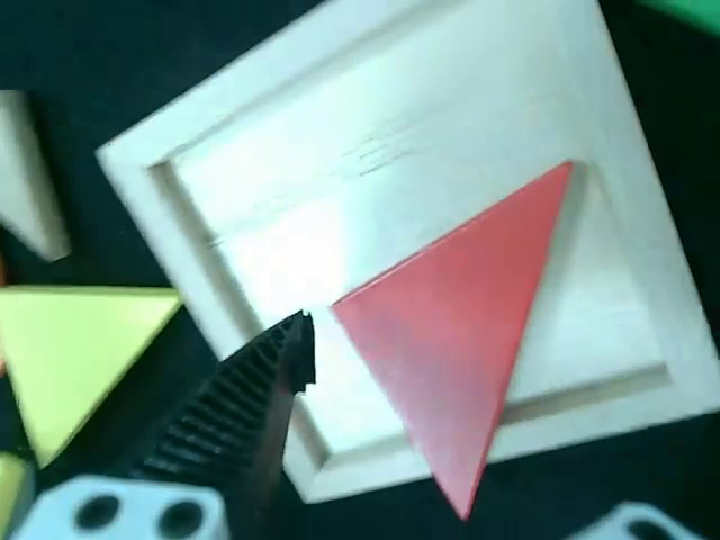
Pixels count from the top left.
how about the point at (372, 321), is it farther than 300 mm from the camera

no

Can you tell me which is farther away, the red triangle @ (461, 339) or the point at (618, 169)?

My answer is the red triangle @ (461, 339).

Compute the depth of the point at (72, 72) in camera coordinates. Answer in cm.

Roughly 14.4 cm.

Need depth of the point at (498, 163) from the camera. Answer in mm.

Roughly 124 mm from the viewpoint.

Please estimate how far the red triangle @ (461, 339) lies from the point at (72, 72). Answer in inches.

Straight line: 5.1 in.

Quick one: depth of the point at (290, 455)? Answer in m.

Roughly 0.164 m.

